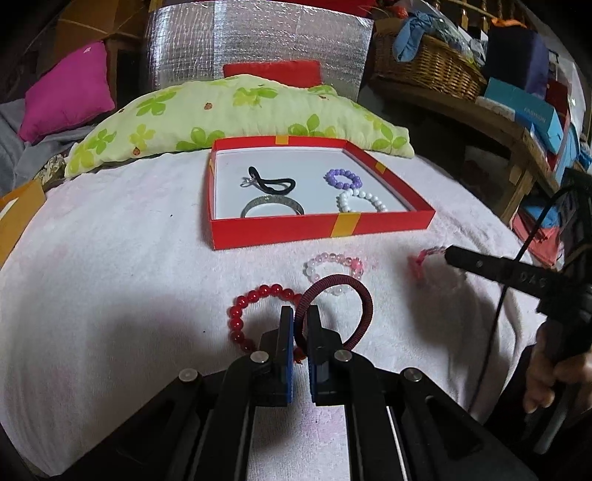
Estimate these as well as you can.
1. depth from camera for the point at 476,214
14.4 inches from the camera.
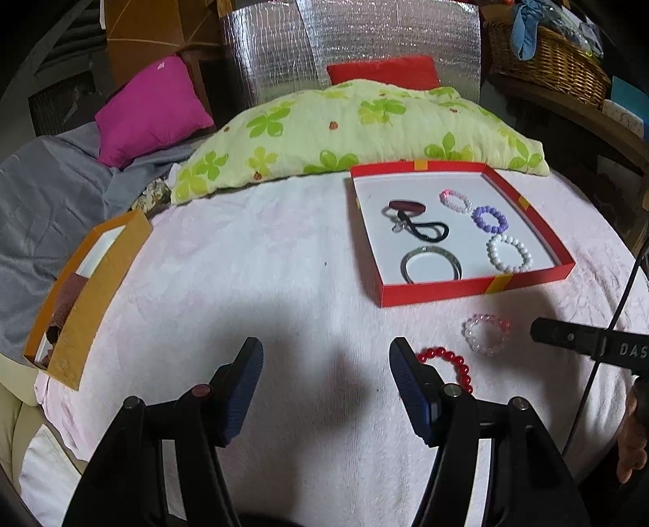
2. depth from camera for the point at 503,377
6.4 inches from the camera.
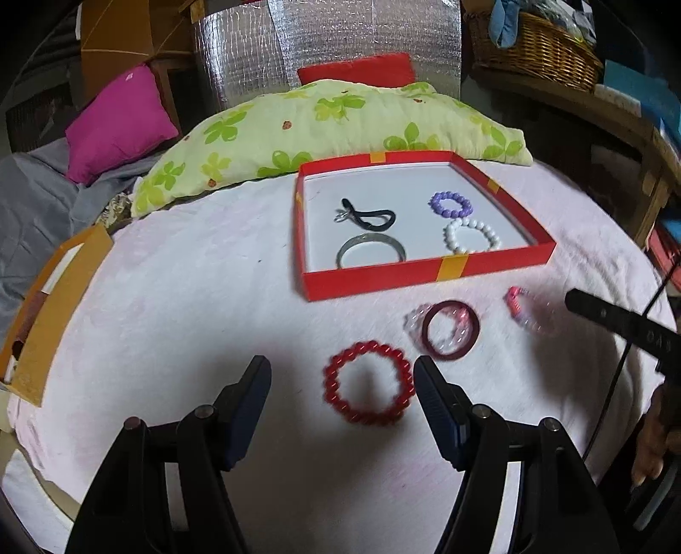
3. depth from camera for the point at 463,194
12.6 inches from the camera.
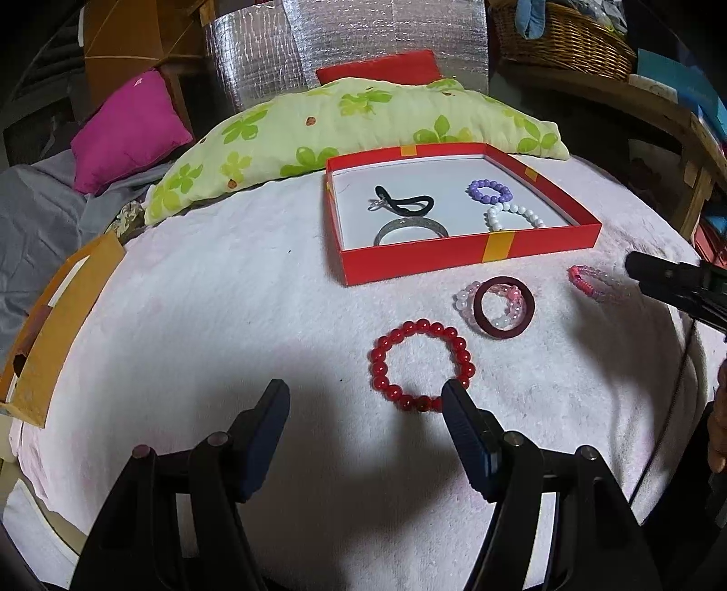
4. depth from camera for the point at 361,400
6.1 inches from the camera.
